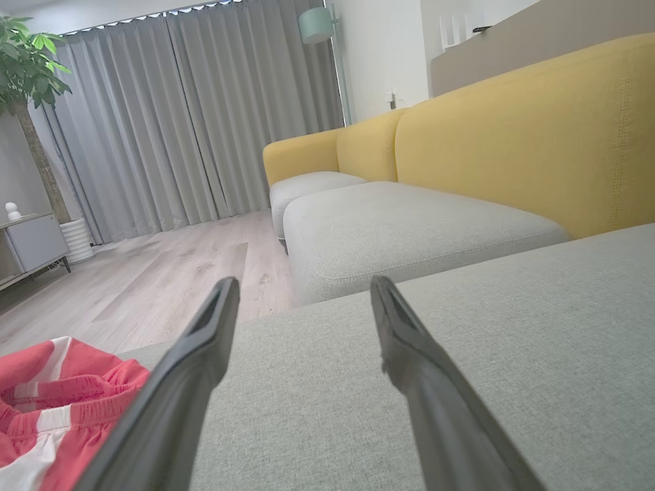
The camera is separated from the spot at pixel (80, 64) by 3.070 m.
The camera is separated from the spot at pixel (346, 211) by 1.033 m.
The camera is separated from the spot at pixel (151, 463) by 0.053 m.
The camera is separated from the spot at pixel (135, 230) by 3.522 m.
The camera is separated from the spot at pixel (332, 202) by 1.239 m.
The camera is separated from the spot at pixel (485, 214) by 0.797 m.
